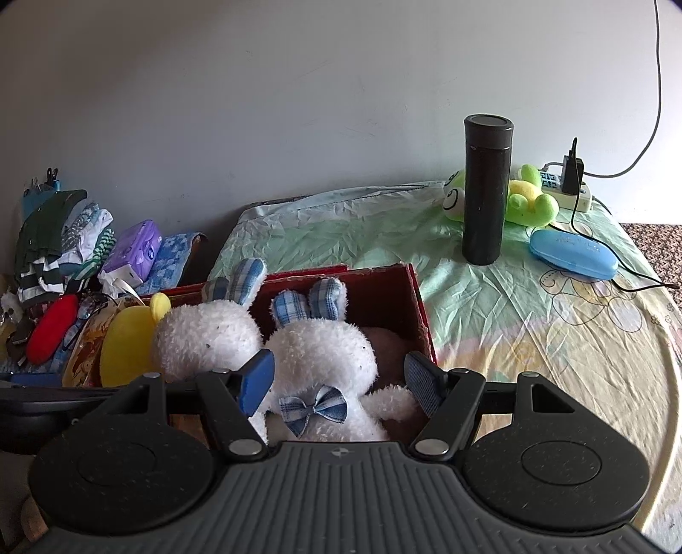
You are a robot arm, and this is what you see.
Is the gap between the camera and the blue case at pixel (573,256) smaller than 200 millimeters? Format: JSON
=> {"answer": false}
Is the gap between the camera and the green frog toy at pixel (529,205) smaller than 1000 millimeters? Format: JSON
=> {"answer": true}
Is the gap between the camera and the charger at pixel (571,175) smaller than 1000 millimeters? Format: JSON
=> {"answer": true}
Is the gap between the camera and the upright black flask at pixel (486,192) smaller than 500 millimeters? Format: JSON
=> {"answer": true}
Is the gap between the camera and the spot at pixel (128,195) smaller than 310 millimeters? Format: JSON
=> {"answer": false}
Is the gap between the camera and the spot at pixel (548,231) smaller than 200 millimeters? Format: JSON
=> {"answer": false}
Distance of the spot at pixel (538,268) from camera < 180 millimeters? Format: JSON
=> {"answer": false}
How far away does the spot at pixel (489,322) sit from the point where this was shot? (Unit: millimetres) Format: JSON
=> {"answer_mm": 361}
